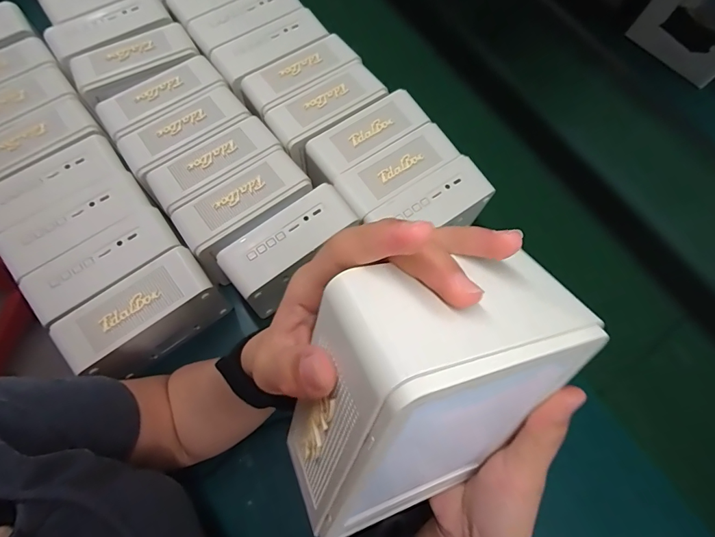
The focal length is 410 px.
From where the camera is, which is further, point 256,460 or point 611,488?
point 611,488

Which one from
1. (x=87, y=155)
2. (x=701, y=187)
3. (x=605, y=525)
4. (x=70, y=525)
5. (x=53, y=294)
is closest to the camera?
(x=70, y=525)

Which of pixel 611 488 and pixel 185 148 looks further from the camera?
pixel 611 488

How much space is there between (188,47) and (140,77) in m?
0.07

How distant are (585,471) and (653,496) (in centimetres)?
7.6

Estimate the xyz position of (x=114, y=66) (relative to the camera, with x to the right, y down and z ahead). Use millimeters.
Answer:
(-272, -226, 462)

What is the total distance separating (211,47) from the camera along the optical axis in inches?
19.07

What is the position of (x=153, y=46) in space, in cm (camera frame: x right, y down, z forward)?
(-23.5, -25.6, 47.5)

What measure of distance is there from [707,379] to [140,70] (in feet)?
2.60

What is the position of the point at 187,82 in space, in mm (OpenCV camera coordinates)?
(-189, -207, 460)

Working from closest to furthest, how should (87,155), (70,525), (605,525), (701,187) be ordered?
1. (70,525)
2. (87,155)
3. (605,525)
4. (701,187)

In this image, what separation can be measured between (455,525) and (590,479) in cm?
41.6

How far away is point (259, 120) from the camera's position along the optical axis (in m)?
0.46

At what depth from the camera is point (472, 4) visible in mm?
708

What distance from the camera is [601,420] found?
584 mm

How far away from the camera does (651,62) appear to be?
658 mm

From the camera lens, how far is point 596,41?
0.68 metres

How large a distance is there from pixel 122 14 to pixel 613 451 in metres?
0.83

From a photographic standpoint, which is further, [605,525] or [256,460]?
[605,525]

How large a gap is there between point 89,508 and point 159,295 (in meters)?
0.19

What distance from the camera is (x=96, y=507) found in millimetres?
233

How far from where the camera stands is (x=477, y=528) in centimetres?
21.6

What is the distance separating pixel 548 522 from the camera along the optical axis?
0.52 m
